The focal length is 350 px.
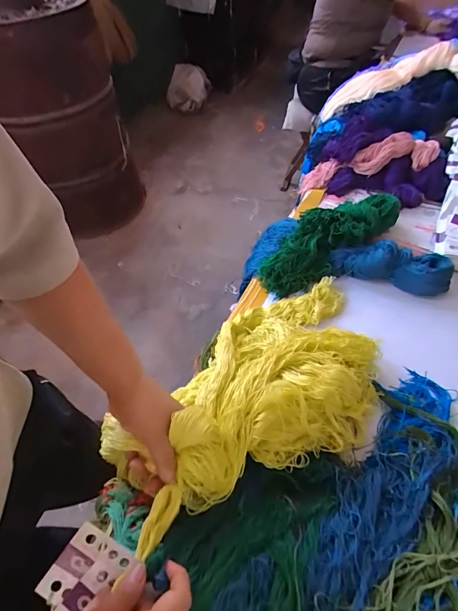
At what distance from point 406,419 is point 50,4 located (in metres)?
1.82

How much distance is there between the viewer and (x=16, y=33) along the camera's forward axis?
49.68 inches

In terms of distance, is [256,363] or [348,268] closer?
[256,363]

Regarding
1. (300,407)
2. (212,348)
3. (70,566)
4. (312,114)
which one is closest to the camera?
(70,566)

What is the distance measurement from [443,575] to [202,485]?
0.28 meters

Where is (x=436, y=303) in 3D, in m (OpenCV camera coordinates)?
(0.402, -0.003, 0.676)

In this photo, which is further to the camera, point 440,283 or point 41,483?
point 440,283

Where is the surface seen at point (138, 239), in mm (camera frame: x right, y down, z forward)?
(-466, -339, 1800)

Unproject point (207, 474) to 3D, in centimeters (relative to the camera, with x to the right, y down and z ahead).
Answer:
(-2.3, 18.5, 38.2)

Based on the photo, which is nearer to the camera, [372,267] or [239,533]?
[239,533]

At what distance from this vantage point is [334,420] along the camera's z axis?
467mm

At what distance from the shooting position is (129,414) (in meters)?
0.39

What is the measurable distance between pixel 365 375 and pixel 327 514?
0.20 metres

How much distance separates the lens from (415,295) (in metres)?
0.68

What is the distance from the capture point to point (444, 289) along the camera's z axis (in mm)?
656

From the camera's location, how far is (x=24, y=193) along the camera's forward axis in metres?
0.30

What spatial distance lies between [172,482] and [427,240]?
764 millimetres

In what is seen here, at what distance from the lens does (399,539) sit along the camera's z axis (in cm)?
40.9

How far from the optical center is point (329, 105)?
1.14 m

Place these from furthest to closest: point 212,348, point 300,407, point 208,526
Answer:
point 212,348 > point 300,407 > point 208,526

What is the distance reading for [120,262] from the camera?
1724 mm

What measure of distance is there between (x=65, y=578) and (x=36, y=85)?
159.0 centimetres

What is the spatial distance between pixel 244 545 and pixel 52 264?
0.36 m
